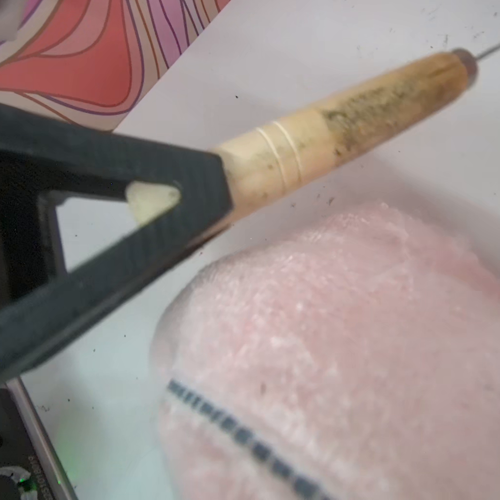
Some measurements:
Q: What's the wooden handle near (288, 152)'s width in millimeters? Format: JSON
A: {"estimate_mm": 21}
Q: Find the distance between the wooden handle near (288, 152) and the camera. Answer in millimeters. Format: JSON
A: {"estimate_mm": 98}
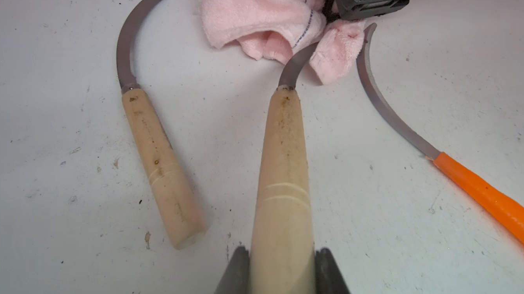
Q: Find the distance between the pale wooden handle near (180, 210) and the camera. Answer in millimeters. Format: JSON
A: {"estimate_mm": 173}
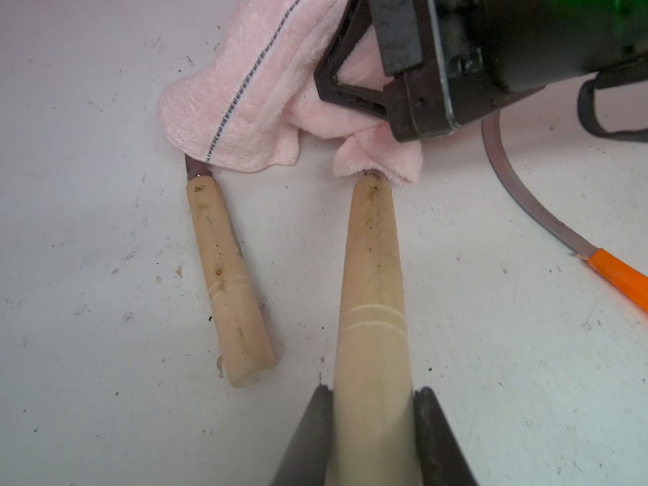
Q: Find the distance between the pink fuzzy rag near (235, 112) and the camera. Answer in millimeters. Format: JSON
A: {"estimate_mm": 196}
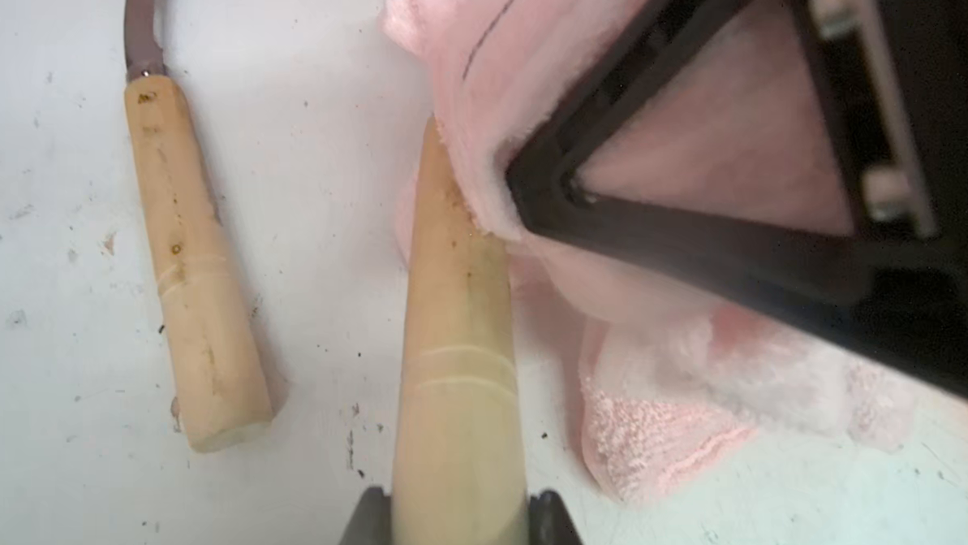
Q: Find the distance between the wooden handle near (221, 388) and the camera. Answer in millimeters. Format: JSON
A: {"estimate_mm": 153}
